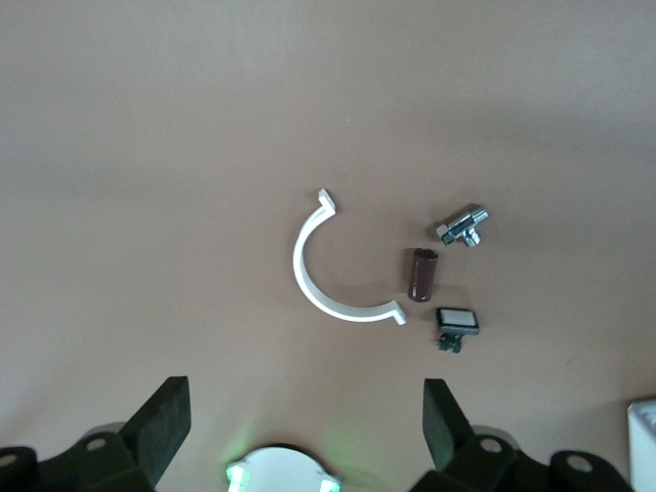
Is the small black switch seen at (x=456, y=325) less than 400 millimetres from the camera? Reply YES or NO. NO.
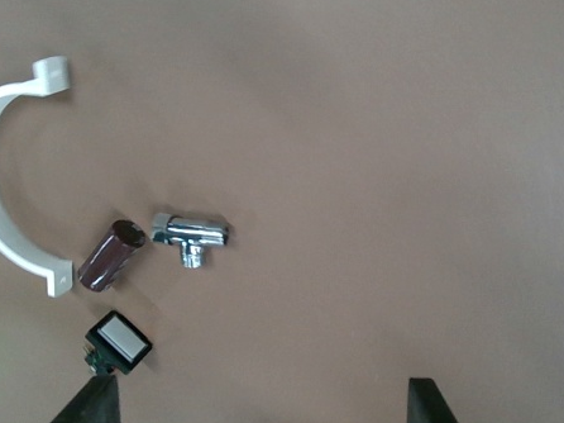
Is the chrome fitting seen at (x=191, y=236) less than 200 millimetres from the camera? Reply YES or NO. NO.
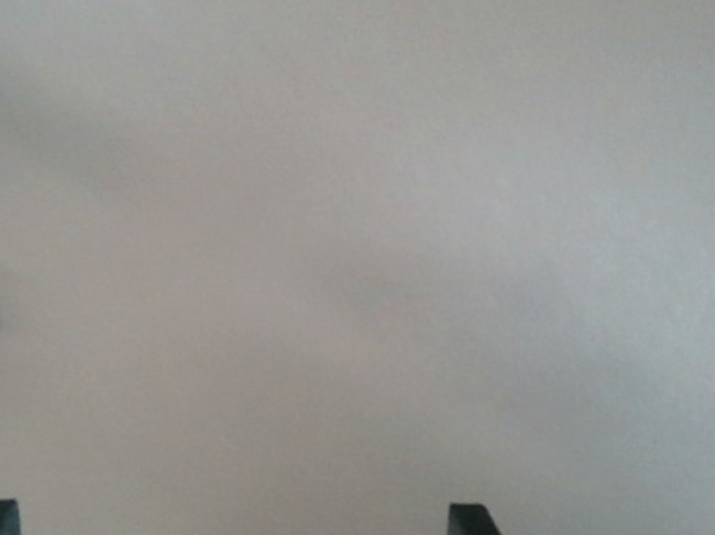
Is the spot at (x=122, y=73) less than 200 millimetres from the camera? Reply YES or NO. NO.
